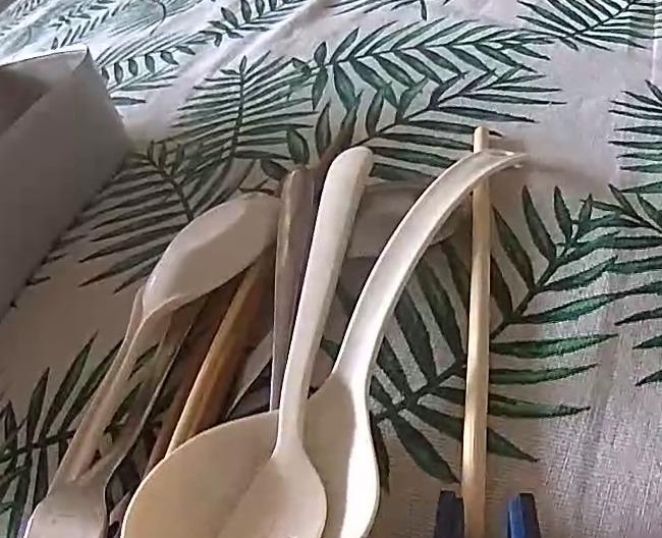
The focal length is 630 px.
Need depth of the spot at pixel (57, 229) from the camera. ~25.3 centimeters.
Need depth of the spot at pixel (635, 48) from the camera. ~25.0 centimeters.
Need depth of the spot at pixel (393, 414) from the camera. ~15.2 centimeters.
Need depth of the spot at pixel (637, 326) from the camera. ~14.9 centimeters.
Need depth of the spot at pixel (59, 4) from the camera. ~61.3 centimeters.
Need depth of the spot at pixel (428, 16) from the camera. ~31.0 centimeters.
